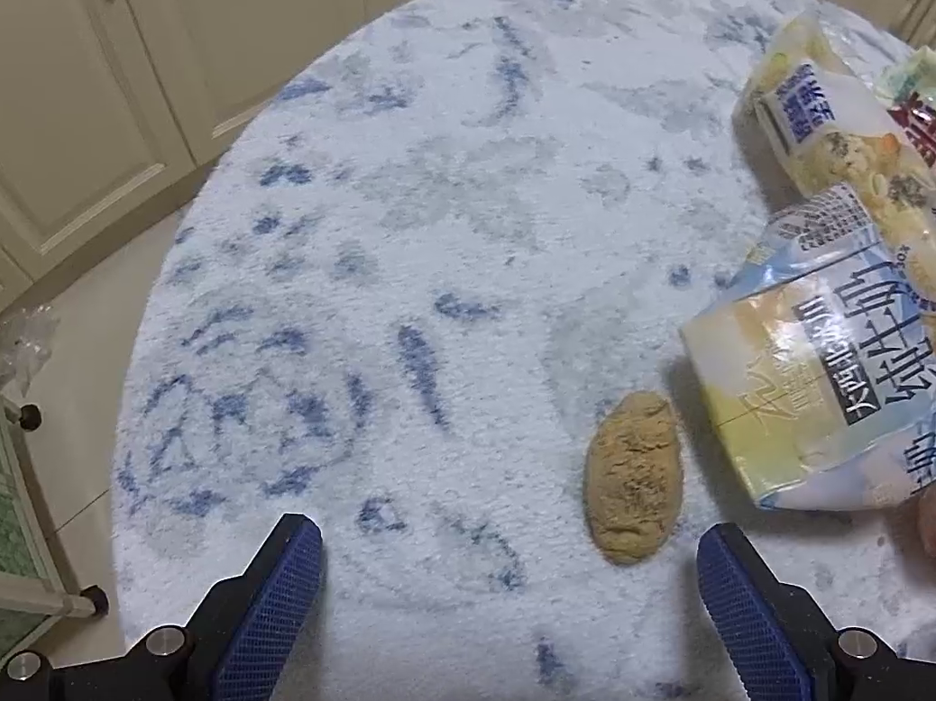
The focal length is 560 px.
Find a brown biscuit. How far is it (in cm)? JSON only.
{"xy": [634, 478], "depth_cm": 11.9}
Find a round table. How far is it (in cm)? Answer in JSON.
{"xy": [417, 199], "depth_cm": 16.7}
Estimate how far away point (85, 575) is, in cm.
72.2
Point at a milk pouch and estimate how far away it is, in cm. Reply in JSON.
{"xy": [832, 379], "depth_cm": 11.6}
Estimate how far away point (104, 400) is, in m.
0.847
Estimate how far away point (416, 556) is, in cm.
12.6
